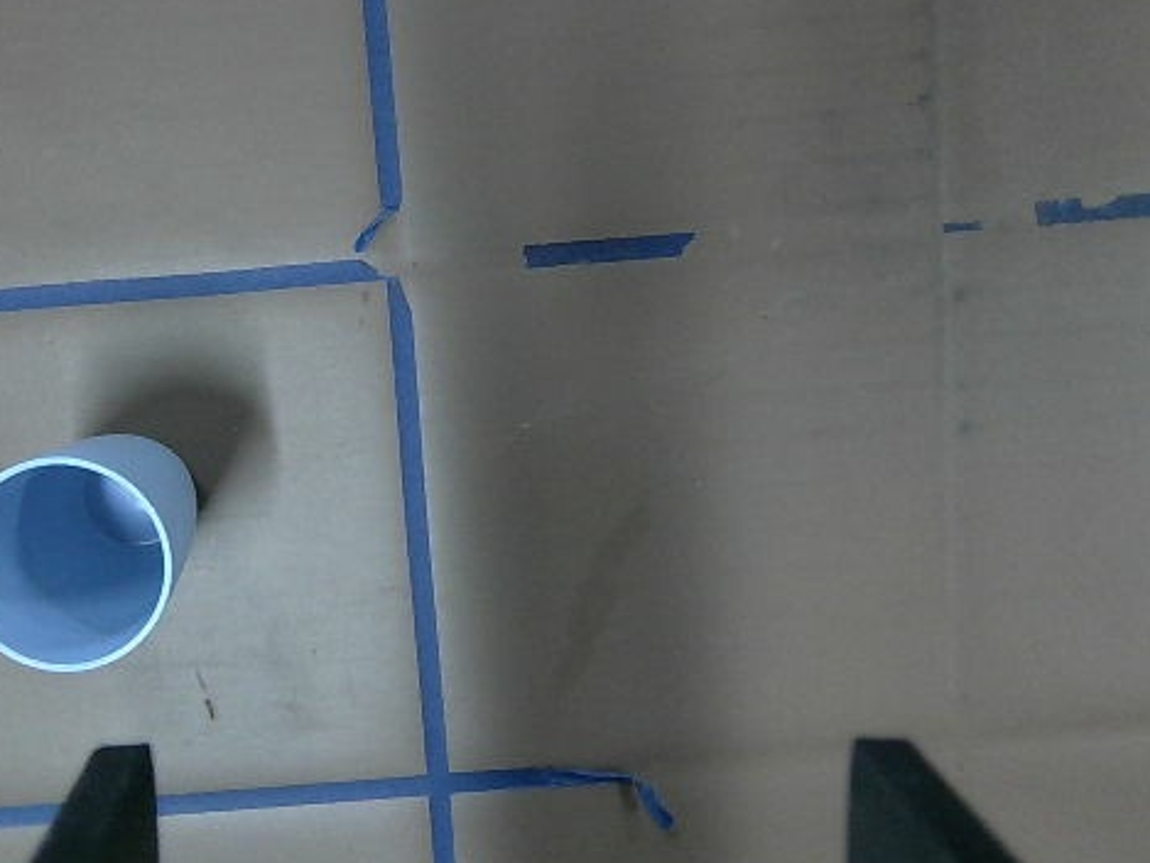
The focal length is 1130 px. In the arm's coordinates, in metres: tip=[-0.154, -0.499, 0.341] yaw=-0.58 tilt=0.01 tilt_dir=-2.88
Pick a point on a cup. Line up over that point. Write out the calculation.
Cup: pixel (67, 547)
Where the gripper would land: (456, 384)
Offset right in the picture ≈ -0.167 m
Offset up in the picture ≈ -0.066 m
Picture right, in the arm's axes = (cos(yaw), sin(yaw)) = (cos(-0.58), sin(-0.58)) = (0.836, -0.548)
Picture up, in the arm's axes = (-sin(yaw), cos(yaw)) = (0.548, 0.836)
Move = offset right * picture right + offset up * picture up = -0.167 * (0.836, -0.548) + (-0.066) * (0.548, 0.836) = (-0.176, 0.036) m
Target = tip + move = (-0.154, -0.499) + (-0.176, 0.036) = (-0.330, -0.463) m
Length of the move = sqrt((-0.176)^2 + 0.036^2) = 0.180 m
Lined up before moving (within 0.02 m)? 0.180 >= 0.02, so no
